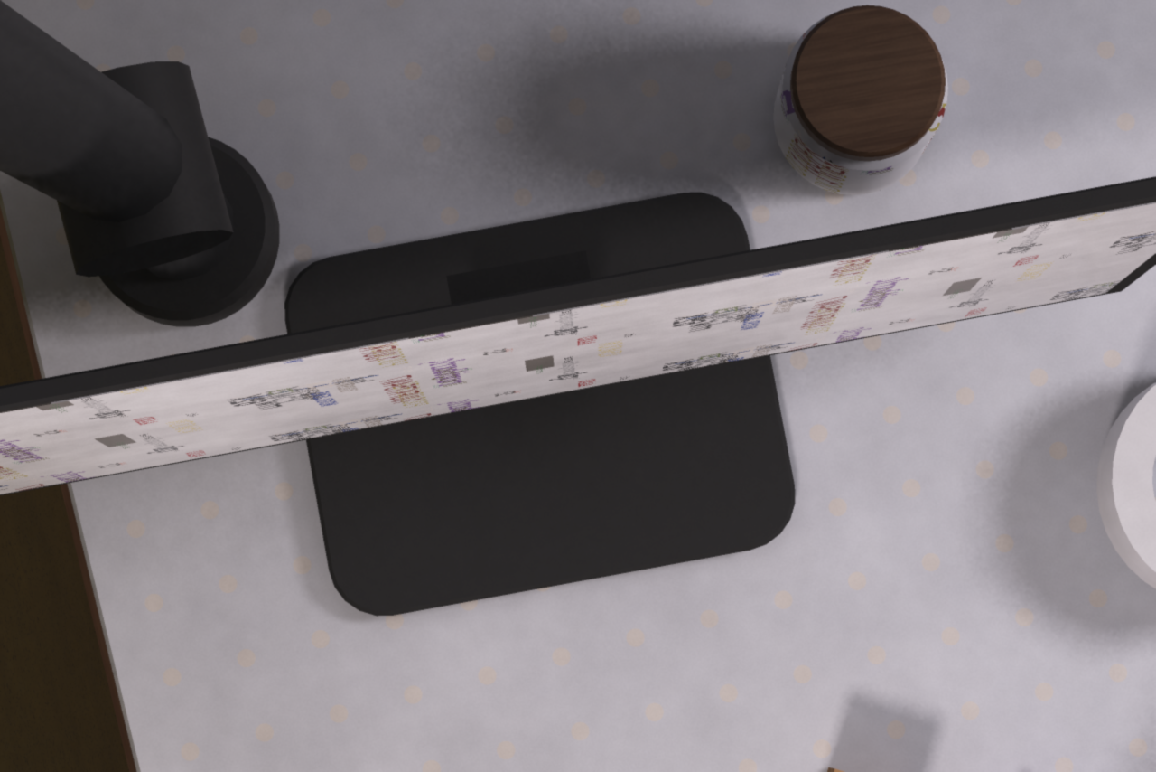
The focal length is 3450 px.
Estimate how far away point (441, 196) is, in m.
1.624
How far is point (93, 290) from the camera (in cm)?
162.1
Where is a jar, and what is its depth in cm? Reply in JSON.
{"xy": [860, 99], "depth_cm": 152.7}
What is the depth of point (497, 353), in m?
1.322
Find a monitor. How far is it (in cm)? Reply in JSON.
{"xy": [575, 447], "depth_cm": 160.3}
